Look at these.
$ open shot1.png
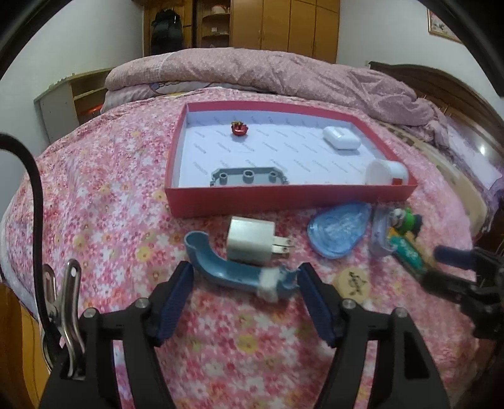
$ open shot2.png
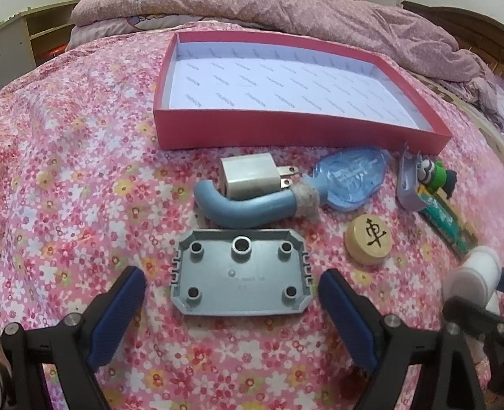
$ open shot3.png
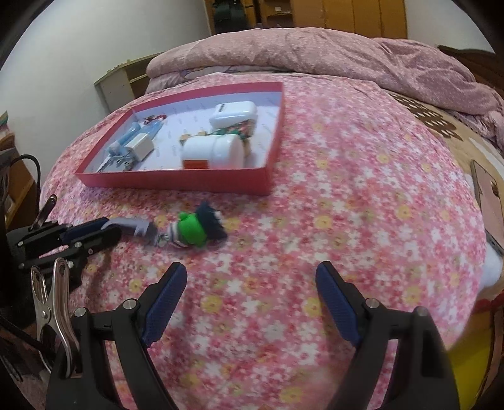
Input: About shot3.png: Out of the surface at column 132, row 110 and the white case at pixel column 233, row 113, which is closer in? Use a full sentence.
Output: Measured from the camera, the closer of the surface at column 132, row 110 and the white case at pixel column 233, row 113 is the white case at pixel column 233, row 113.
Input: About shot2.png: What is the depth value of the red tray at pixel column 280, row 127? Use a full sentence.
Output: Looking through the camera, the red tray at pixel column 280, row 127 is about 152 millimetres away.
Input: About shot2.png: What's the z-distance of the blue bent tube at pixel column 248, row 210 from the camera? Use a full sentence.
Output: The depth of the blue bent tube at pixel column 248, row 210 is 121 millimetres.
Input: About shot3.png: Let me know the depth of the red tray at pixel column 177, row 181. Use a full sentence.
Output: Measured from the camera, the red tray at pixel column 177, row 181 is 157 millimetres away.
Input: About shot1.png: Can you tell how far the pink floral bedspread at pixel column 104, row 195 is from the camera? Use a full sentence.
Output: The camera is separated from the pink floral bedspread at pixel column 104, row 195 by 148 millimetres.
